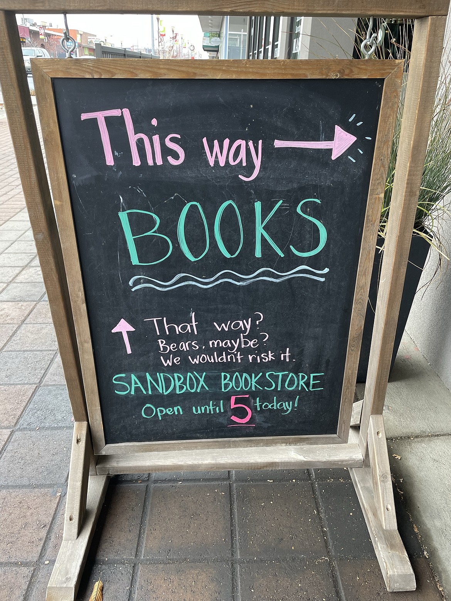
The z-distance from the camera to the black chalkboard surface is 144 cm.
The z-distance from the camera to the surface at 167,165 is 136 cm.
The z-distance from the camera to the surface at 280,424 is 165 cm.
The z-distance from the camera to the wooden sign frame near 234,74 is 128 cm.
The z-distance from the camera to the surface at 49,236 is 139 cm.
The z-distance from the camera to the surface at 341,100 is 132 cm.
